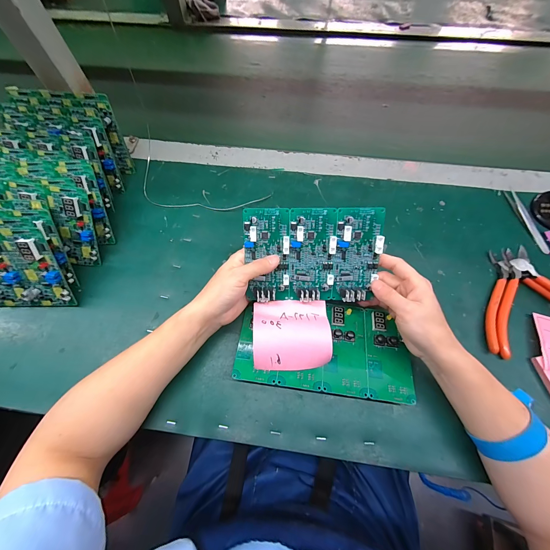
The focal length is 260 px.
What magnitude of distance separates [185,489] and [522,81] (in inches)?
38.31

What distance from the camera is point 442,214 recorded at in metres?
0.396

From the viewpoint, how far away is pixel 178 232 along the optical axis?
0.391 meters

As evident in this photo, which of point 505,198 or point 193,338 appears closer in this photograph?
point 193,338

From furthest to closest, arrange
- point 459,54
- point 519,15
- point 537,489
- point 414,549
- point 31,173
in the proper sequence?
point 519,15 → point 459,54 → point 414,549 → point 31,173 → point 537,489

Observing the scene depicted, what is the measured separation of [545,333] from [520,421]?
0.484 feet

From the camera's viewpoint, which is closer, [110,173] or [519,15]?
[110,173]

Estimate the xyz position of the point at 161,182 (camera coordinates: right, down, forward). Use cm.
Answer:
(-18.9, -15.4, 43.2)

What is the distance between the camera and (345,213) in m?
0.274

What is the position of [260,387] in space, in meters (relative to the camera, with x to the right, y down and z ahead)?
(-0.017, 0.132, 0.303)

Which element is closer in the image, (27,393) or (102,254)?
(27,393)

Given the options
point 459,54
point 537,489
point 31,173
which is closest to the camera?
point 537,489

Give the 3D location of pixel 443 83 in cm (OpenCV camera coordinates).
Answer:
(35.0, -39.6, 53.8)

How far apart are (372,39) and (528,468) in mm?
804

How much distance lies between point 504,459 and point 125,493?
40.56 inches

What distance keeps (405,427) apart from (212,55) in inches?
32.91

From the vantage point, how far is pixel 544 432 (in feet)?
0.755

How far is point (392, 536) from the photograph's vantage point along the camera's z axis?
36.4 cm

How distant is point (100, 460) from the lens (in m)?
0.241

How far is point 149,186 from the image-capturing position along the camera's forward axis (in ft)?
1.403

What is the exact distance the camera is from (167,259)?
374 mm

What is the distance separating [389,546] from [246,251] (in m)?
0.442

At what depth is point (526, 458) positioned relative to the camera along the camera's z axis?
0.731ft
